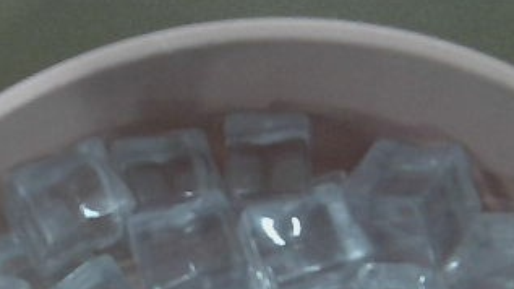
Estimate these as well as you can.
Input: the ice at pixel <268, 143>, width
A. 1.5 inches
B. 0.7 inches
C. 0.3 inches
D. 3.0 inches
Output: B
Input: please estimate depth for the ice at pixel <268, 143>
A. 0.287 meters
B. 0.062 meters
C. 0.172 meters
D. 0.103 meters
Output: C
